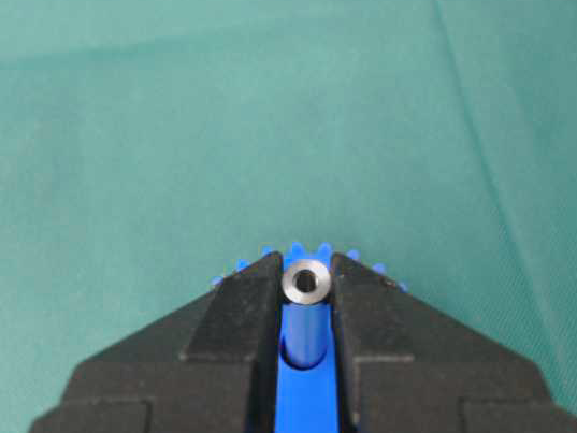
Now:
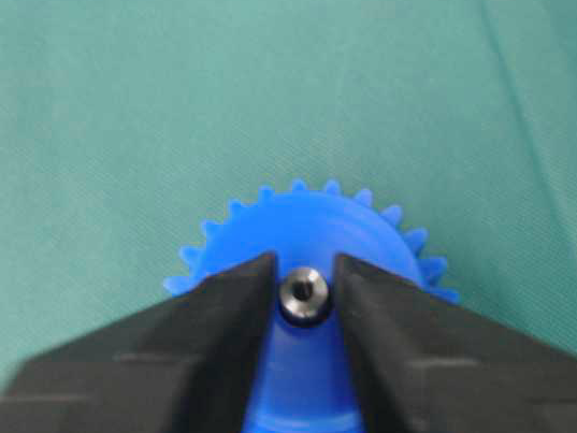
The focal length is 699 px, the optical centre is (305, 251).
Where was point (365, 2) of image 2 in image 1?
[356, 81]
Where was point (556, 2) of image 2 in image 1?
[522, 82]
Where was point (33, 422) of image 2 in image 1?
on the gripper
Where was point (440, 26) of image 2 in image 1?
[421, 103]
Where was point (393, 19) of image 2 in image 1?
[380, 97]
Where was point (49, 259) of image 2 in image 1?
[80, 307]
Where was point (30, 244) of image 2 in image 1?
[63, 293]
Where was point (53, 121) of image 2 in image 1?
[83, 185]
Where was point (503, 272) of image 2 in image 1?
[475, 319]
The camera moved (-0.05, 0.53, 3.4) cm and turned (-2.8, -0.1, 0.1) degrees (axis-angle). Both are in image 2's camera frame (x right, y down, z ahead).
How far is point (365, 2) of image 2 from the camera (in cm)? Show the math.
In image 1: (356, 81)
Lens distortion: small
Without the rotation = (356, 81) rotated by (2.8, 0.1, -0.1) degrees = (358, 44)
Shift in y = 44 − 2 = 42 px
Pixels from centre = 44 − 251 = -207 px
Depth = (focal length × move down − pixels from centre × move ahead) ÷ shift = (699 × 0.53 − (-207) × 3.4) ÷ 42 = (370.47 − (-703.8)) ÷ 42 = 1074.27 ÷ 42 = 25.6 cm
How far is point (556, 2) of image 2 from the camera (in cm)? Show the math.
In image 1: (522, 82)
Lens distortion: small
Without the rotation = (522, 82) rotated by (2.8, 0.1, -0.1) degrees = (526, 45)
Shift in y = 45 − 2 = 43 px
Pixels from centre = 45 − 251 = -206 px
Depth = (focal length × move down − pixels from centre × move ahead) ÷ shift = (699 × 0.53 − (-206) × 3.4) ÷ 43 = (370.47 − (-700.4)) ÷ 43 = 1070.87 ÷ 43 = 24.9 cm
